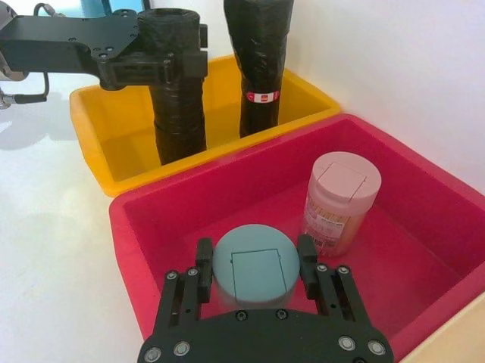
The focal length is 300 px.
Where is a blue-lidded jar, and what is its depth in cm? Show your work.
Position in the image: (255, 275)
Opposite edges: (212, 265), (299, 265)
Size in pixels = 299 − 212 = 87 px
Physical size ≈ 4.4 cm
Depth = focal length × physical size / size in pixels = 300 × 4.4 / 87 = 15.2 cm
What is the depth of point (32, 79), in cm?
50.0
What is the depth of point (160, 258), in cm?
25.6
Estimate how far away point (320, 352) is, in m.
0.09
